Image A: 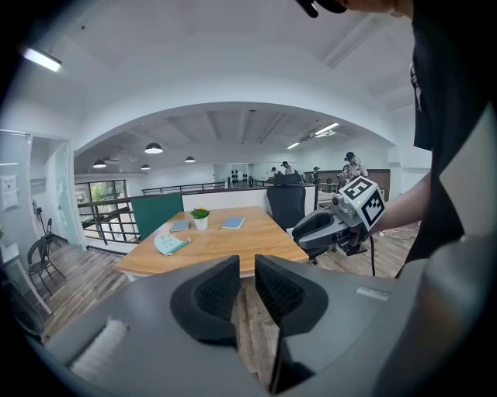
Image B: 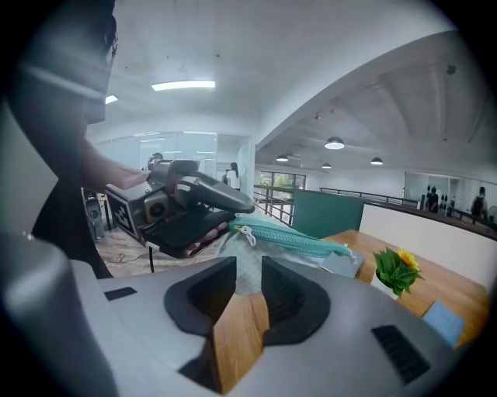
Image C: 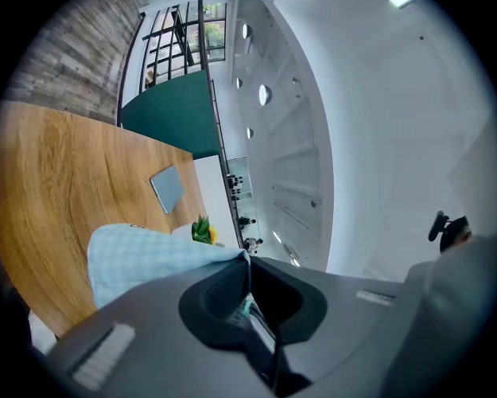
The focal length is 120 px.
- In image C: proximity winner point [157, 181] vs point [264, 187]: Point [157, 181].
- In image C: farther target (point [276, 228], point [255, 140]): Point [276, 228].
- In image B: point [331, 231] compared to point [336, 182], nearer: Point [331, 231].
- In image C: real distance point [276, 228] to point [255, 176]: 294 cm.
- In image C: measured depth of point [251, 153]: 554 cm.
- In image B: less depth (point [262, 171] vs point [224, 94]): Point [224, 94].
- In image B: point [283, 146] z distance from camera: 437 cm.
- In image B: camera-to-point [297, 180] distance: 482 cm.
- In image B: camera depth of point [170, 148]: 253 cm.
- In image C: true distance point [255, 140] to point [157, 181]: 552 cm.
